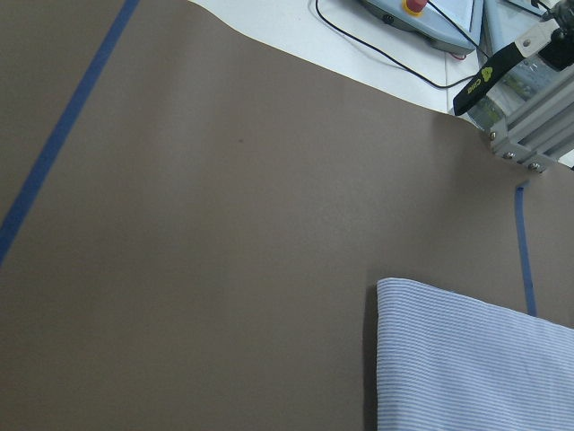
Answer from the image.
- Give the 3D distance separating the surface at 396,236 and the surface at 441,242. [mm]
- They're about 44 mm apart.
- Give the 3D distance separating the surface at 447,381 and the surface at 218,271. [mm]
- They're about 183 mm apart.
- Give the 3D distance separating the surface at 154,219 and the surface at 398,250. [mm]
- They're about 190 mm apart.
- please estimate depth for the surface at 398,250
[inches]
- Roughly 13.3 in.
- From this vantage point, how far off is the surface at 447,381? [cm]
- The surface at 447,381 sits about 30.1 cm away.
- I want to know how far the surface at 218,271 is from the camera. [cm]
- I'd say 28.0 cm.
